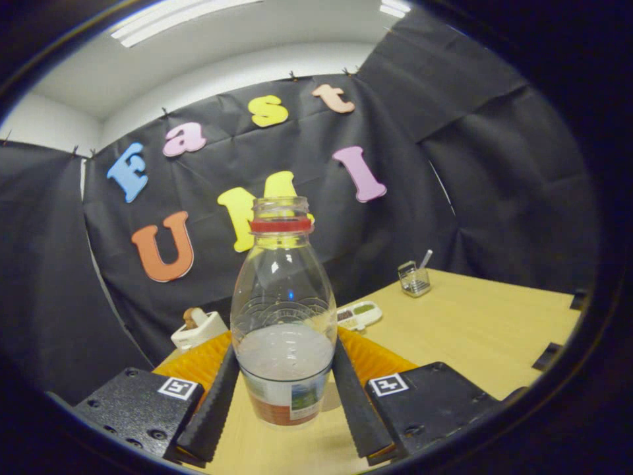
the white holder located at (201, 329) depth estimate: 47.9 cm
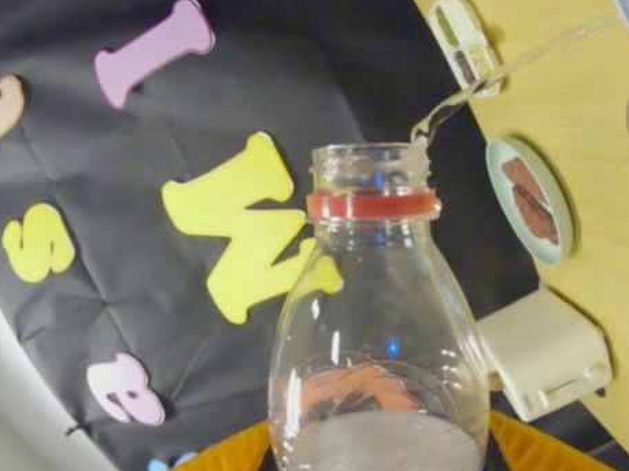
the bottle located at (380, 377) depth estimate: 9.4 cm
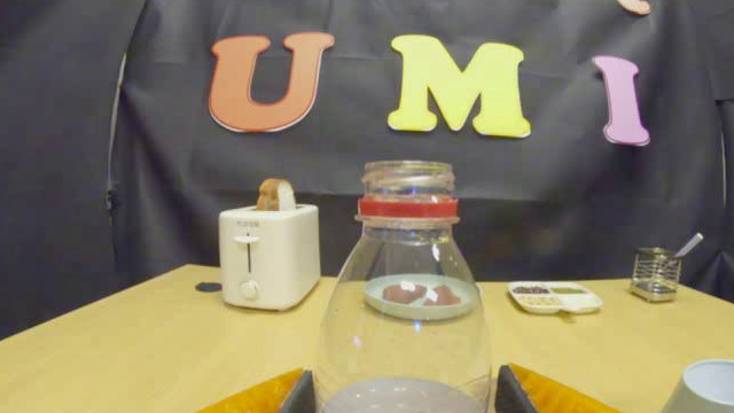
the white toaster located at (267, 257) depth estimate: 51.5 cm
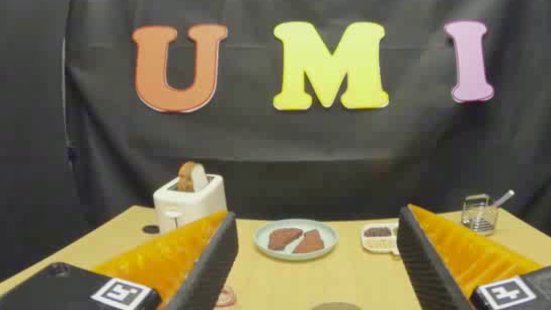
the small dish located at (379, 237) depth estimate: 75.8 cm
